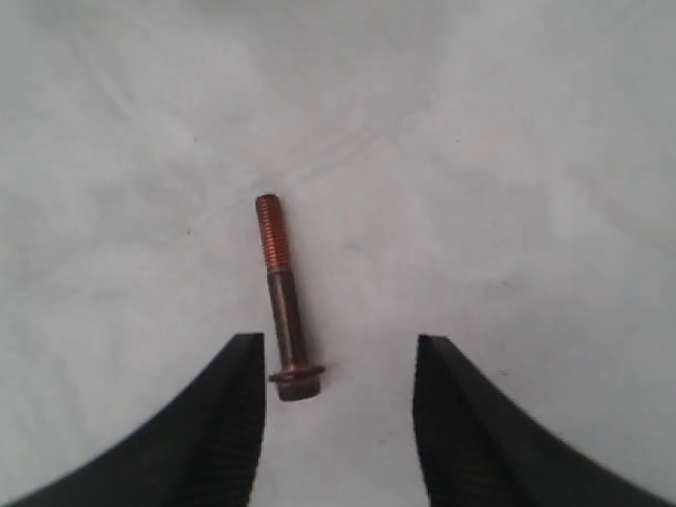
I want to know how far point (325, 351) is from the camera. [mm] Approximately 199 millimeters
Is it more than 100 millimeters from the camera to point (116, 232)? Yes
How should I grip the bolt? Close the fingers across the smooth part of its shank, keeping off the threads.
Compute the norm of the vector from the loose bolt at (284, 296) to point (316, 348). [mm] Approximately 24 millimeters
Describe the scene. A single dark, reddish-brown flanged bolt lies on a pale grey, slightly mottled surface. Its threaded end points towards the top of the picture and its head towards the bottom. Two dark gripper fingers reach in from the bottom edge, one on each side.
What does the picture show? A dark, reddish-brown bolt lying on a pale surface, with two dark gripper fingers at the bottom of the view.
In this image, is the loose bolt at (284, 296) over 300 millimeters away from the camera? No
